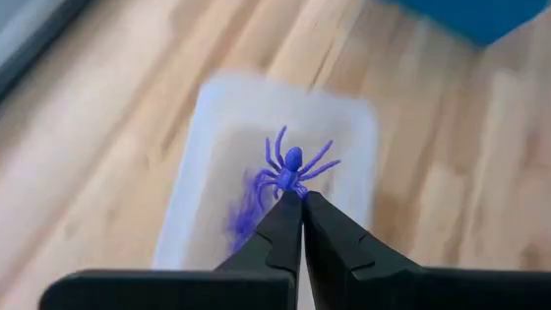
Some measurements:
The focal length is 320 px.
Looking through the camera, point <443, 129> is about 319 millimetres away.
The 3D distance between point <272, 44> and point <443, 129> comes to 193 millimetres.
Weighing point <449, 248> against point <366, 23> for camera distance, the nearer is point <449, 248>.
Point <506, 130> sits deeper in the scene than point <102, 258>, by 89 millimetres.
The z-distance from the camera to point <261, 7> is 344 millimetres.
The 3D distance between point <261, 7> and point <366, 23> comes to 119 millimetres.
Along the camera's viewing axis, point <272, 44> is 328 millimetres out.
